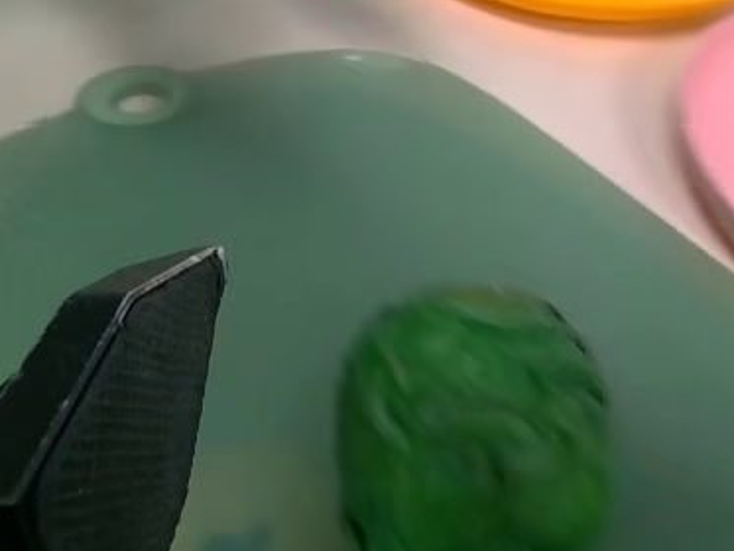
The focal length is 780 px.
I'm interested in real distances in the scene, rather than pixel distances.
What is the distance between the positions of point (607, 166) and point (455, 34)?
0.09 metres

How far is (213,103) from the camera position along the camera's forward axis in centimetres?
26.7

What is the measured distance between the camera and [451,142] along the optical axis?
0.26m

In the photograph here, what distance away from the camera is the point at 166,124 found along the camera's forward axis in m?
0.26

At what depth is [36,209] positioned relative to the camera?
0.753 ft

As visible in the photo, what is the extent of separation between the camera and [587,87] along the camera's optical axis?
28.8 centimetres

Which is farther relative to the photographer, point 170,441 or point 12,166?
point 12,166

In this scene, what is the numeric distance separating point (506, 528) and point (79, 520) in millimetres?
90

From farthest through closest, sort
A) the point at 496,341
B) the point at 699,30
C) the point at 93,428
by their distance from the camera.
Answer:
the point at 699,30 > the point at 496,341 > the point at 93,428

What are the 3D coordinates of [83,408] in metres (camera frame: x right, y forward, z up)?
(-0.023, 0.066, -0.011)

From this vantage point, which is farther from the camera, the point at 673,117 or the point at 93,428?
the point at 673,117

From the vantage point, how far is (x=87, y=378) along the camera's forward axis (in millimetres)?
68

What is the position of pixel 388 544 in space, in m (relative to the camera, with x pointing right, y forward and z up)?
(0.004, 0.138, -0.046)

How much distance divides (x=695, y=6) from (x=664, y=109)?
0.210ft

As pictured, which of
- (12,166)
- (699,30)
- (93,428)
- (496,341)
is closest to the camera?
(93,428)

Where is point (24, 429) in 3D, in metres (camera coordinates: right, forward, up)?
(-0.027, 0.063, -0.012)

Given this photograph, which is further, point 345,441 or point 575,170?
point 575,170

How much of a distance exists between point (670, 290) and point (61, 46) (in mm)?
229

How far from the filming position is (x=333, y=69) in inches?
11.20

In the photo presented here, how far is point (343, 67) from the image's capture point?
0.938ft

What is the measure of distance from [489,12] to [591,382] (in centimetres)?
22.2

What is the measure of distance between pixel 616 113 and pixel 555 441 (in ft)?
0.57

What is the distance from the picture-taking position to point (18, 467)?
61 mm
